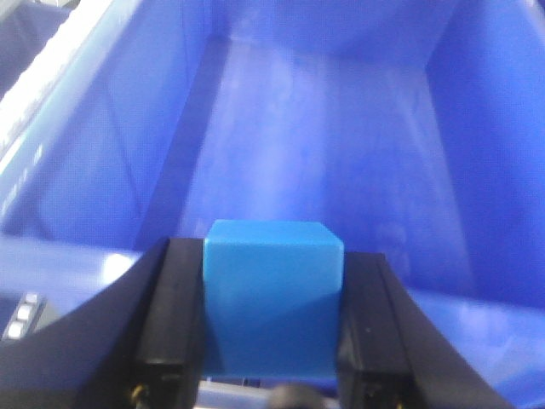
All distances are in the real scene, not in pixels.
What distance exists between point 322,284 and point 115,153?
0.243 m

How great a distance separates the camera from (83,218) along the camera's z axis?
0.267 meters

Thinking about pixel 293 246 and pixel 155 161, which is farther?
pixel 155 161

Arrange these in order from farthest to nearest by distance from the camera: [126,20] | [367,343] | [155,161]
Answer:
[155,161], [126,20], [367,343]

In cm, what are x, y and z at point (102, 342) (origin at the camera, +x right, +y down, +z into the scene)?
(-2.5, 2.5, 6.7)

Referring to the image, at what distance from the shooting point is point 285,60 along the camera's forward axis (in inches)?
22.55

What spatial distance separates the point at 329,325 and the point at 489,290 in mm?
321

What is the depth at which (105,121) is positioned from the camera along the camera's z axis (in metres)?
0.280

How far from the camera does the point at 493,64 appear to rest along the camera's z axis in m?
0.416

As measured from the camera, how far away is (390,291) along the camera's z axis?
0.096 m

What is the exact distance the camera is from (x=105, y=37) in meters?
0.276

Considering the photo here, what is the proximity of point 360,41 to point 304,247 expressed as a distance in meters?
0.530

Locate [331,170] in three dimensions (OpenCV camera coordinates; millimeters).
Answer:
(75, -15, 456)

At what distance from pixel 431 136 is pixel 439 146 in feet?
0.061

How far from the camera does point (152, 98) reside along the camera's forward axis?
37.3 centimetres

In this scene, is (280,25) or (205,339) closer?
(205,339)

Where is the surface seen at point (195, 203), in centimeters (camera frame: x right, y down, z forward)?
(-6.5, 1.8, 40.8)

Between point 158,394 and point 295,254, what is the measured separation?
0.040m

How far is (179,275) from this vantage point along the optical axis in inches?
3.97

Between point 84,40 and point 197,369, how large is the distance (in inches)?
9.32

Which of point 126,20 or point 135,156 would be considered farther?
point 135,156

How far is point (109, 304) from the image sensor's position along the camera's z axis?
0.082m

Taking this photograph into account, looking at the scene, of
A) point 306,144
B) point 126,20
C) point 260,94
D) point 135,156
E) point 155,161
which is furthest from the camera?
point 260,94
